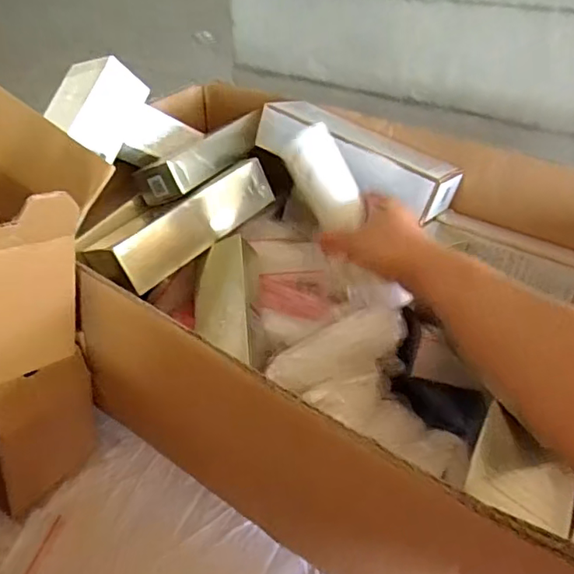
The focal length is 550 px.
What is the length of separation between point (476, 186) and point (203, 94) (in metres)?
0.37

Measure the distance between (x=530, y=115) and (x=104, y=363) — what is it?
59.0 centimetres

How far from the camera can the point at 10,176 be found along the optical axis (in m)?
0.41

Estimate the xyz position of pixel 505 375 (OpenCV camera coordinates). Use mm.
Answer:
(128, 52, 320)

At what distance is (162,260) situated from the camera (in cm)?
54.9

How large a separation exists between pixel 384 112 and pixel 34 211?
60.9 centimetres

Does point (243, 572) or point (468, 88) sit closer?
point (243, 572)

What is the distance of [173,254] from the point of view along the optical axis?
56.0 centimetres

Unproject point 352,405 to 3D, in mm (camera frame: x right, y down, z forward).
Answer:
(52, 94, 433)

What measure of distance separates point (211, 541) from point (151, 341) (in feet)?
0.69

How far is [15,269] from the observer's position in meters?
0.35

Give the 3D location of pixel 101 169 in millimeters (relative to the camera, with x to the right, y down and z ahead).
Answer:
(-125, -79, 369)

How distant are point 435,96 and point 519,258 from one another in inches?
12.97

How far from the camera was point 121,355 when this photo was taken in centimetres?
42.9

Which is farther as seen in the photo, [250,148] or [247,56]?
[247,56]

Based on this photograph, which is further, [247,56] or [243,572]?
[247,56]

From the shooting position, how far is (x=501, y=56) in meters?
0.67

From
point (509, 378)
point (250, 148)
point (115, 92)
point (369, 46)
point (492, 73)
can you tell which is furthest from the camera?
point (369, 46)

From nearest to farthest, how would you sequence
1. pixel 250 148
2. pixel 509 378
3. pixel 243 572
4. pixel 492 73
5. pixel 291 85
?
1. pixel 509 378
2. pixel 243 572
3. pixel 250 148
4. pixel 492 73
5. pixel 291 85

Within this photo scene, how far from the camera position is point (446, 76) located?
2.394 feet

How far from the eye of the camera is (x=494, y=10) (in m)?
0.65

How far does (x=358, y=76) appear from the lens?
31.86 inches

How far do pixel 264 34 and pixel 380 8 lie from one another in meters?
0.20
